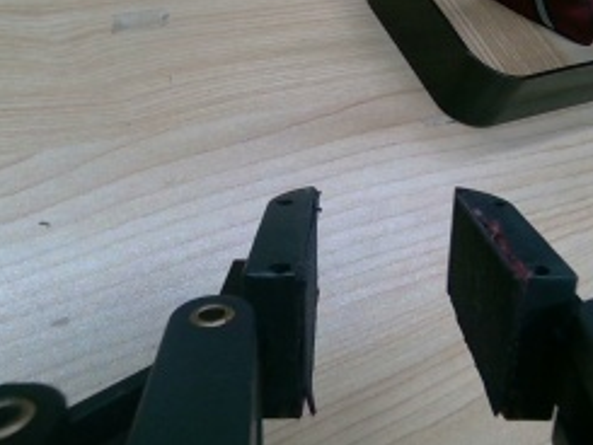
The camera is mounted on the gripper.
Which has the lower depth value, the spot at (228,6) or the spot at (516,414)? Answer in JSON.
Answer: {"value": "spot at (516,414)"}
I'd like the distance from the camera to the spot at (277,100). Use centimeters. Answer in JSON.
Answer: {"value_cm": 20.1}
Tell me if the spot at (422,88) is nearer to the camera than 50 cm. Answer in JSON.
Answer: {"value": true}
